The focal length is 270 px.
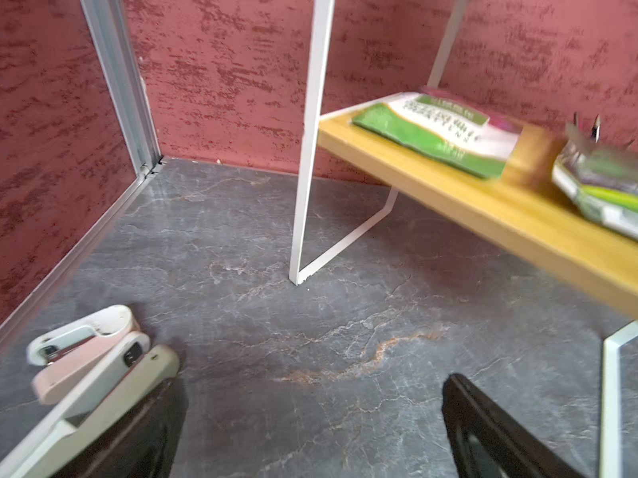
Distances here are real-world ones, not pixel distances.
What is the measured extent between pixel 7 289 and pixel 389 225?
1.429ft

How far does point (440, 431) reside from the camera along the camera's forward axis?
0.21 m

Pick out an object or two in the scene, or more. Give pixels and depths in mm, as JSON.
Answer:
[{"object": "stapler", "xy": [91, 359], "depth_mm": 186}, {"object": "seed bag", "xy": [629, 194], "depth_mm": 167}, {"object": "shelf", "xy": [471, 207], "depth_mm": 140}]

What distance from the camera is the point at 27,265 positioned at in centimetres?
27.8

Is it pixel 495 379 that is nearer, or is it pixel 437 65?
pixel 495 379

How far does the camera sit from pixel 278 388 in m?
0.22

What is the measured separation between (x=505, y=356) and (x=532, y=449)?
0.819 ft

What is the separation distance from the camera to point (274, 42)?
36.1 cm

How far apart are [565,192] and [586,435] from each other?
0.688ft

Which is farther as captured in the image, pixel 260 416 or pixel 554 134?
pixel 554 134

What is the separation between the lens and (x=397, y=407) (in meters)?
0.22

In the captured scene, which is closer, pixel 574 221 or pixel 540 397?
pixel 574 221

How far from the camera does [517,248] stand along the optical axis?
134mm

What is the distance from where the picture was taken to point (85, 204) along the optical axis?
34.7cm

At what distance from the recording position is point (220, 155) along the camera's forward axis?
469 millimetres

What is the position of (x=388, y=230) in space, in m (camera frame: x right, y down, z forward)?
(0.098, -0.011, 0.380)

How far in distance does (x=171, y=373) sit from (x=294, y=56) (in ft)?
1.25

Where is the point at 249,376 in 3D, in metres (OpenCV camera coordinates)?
(-0.057, 0.105, 0.219)
